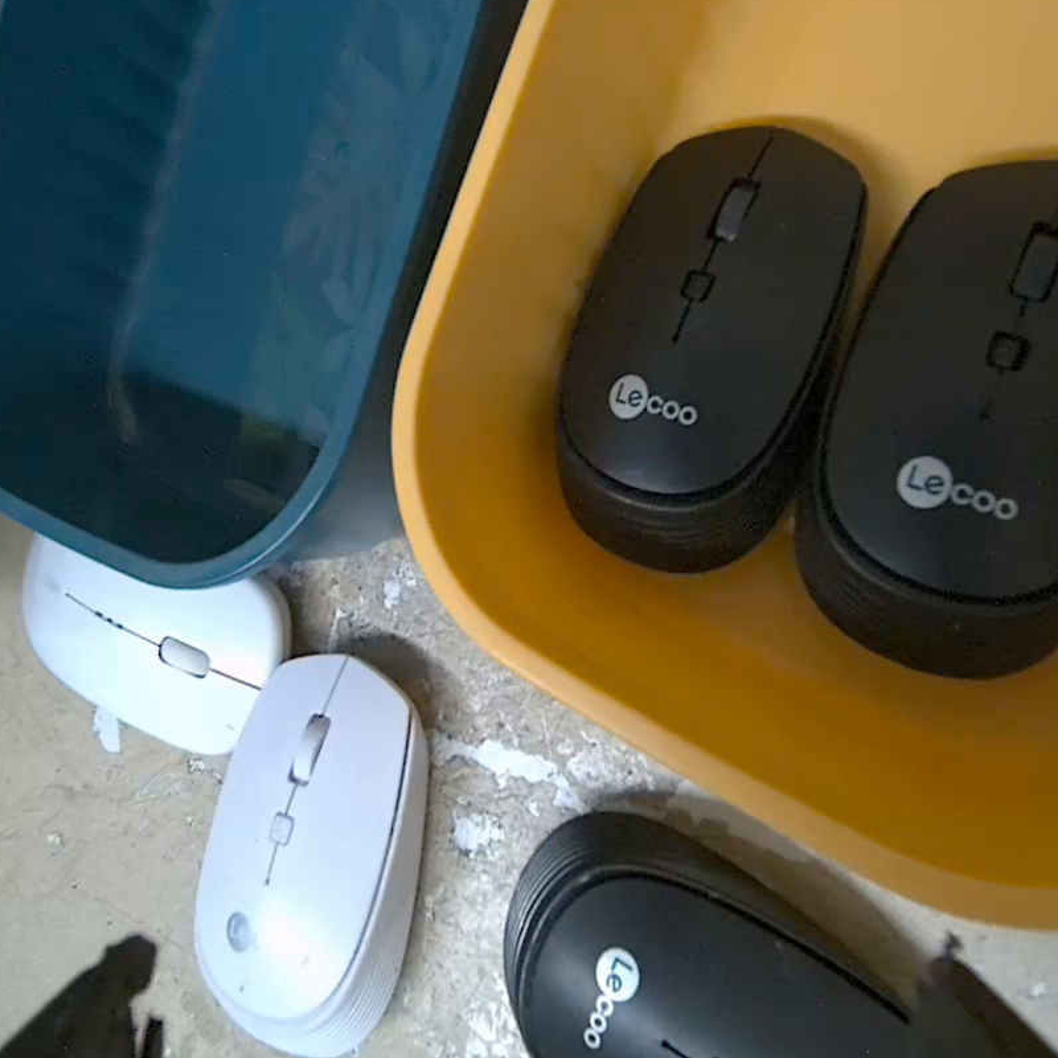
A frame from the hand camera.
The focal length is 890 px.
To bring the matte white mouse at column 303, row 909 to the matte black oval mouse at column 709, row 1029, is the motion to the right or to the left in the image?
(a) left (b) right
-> b
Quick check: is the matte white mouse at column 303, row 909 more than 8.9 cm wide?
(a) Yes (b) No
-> b
